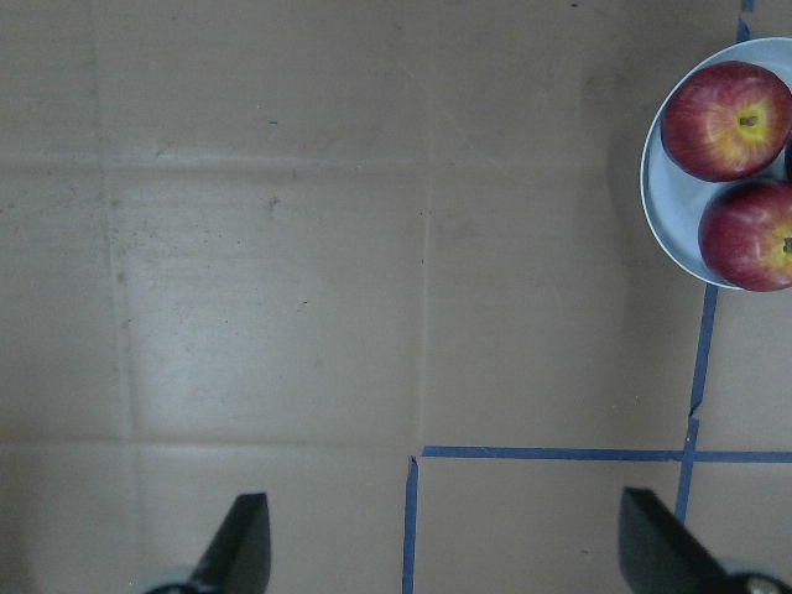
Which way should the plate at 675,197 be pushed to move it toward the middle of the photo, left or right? left
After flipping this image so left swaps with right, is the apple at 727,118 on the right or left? left
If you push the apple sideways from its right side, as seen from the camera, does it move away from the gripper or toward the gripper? toward the gripper
